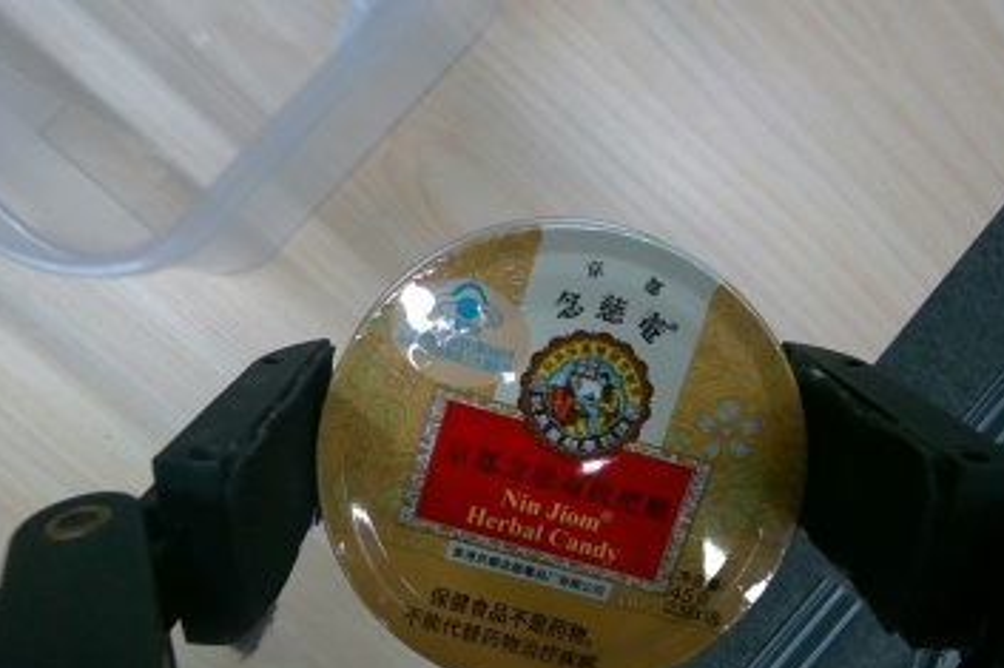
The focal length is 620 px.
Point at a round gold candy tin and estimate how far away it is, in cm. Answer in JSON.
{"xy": [561, 461], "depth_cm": 8.2}
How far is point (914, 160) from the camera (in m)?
0.28
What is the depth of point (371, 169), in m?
0.25
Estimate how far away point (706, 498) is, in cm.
8.3
